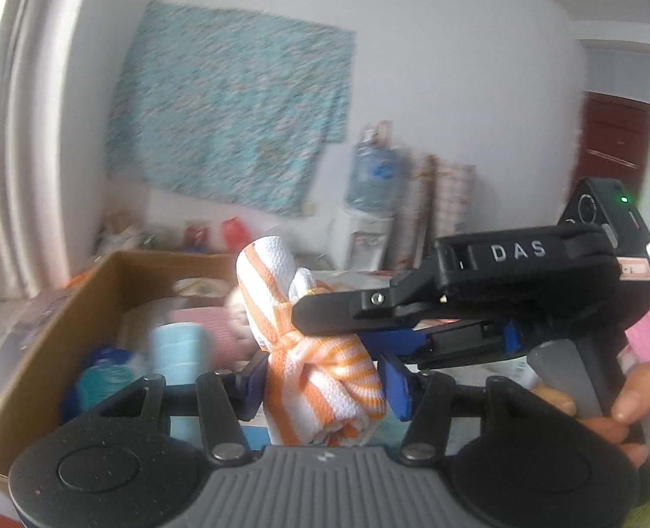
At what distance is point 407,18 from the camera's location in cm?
161.6

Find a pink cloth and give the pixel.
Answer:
(210, 325)

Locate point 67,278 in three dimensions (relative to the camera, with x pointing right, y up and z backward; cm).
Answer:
(-127.9, -5.0, -122.9)

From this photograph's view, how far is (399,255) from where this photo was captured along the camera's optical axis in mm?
2134

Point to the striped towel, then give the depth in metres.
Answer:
[270,290], 0.152 metres

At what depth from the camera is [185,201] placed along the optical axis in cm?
184.4

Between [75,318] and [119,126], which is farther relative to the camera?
[119,126]

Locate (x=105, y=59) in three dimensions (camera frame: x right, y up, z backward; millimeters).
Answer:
(-1180, 1129, -1180)

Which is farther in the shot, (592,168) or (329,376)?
(592,168)

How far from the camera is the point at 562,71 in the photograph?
74.44 inches

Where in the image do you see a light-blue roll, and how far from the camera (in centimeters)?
(179, 351), 30.4 centimeters

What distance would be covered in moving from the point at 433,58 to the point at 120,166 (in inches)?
83.40

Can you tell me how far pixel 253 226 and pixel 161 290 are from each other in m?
1.62

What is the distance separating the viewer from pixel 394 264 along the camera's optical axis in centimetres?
214.3

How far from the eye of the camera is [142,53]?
1.39 metres

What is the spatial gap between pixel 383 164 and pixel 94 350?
1742mm

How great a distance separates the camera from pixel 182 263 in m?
0.44

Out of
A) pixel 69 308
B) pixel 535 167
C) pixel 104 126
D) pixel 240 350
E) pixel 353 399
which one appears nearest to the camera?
pixel 353 399

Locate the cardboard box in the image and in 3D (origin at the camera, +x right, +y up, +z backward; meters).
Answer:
(63, 316), at (-0.266, -0.049, -0.246)

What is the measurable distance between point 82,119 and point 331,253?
1.70 meters

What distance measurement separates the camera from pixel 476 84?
1879 mm
